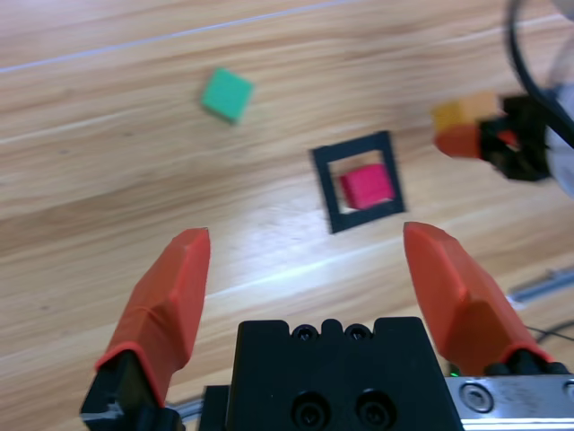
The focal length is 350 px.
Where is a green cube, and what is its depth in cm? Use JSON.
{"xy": [228, 93], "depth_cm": 35.0}
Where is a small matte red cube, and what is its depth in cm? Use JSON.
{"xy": [368, 186], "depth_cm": 38.1}
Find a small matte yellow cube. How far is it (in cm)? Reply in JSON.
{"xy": [477, 107], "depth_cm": 31.1}
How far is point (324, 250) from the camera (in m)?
0.421
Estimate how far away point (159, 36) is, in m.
0.372
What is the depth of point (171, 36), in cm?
37.4
